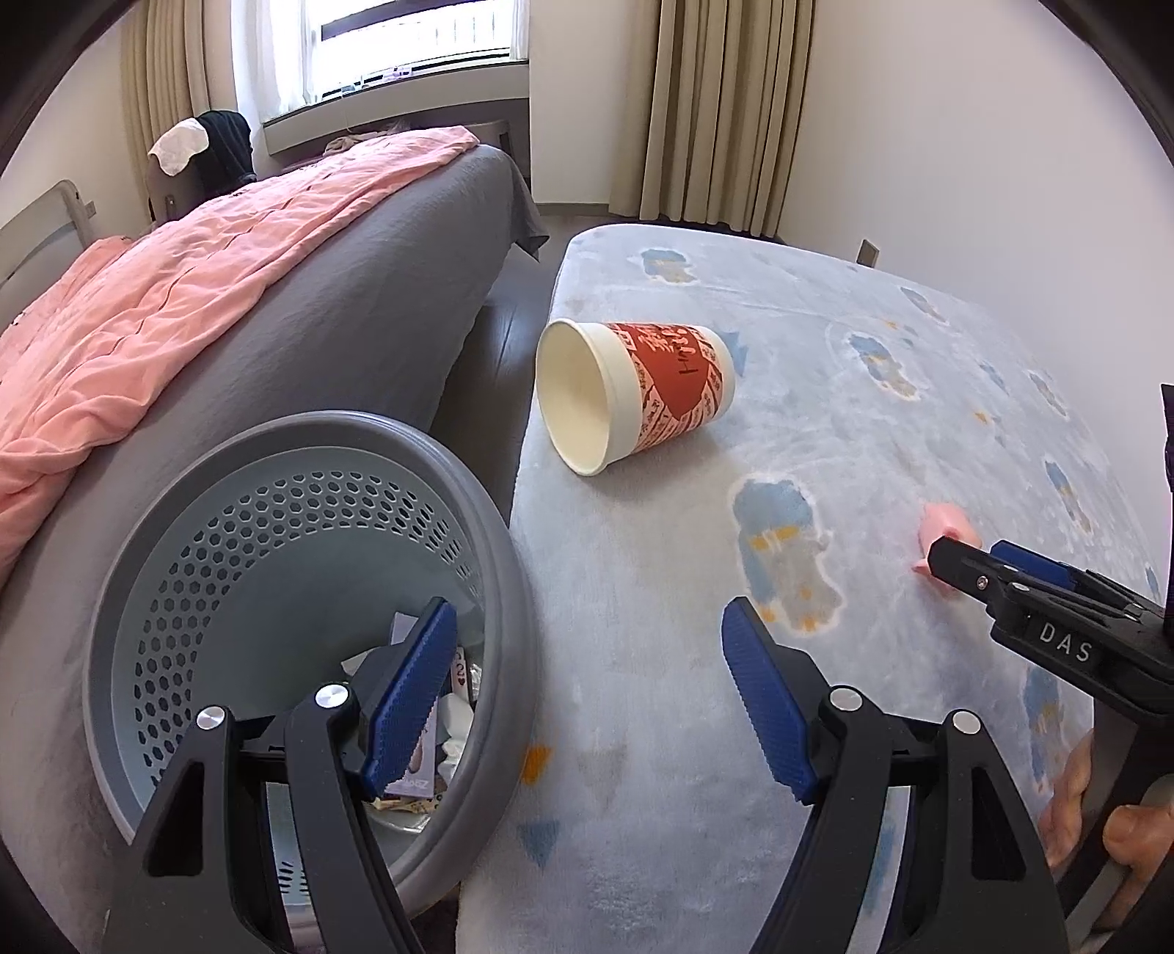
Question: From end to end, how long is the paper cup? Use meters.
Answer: 0.098 m.

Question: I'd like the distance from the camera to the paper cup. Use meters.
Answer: 0.172 m.

